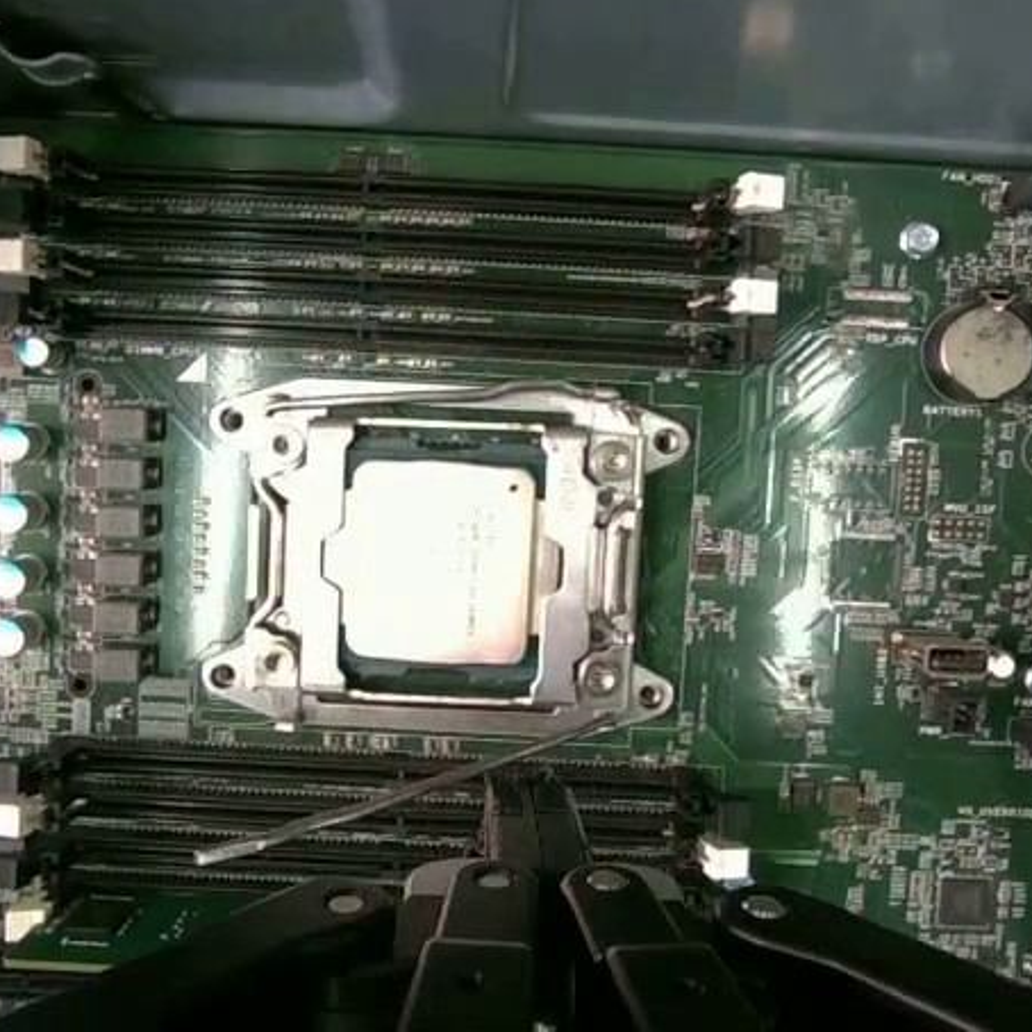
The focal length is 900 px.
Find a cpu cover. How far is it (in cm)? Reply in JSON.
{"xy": [603, 567], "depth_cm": 19.0}
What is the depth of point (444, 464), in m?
0.187
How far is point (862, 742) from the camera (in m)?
0.199
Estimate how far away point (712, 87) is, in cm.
16.7
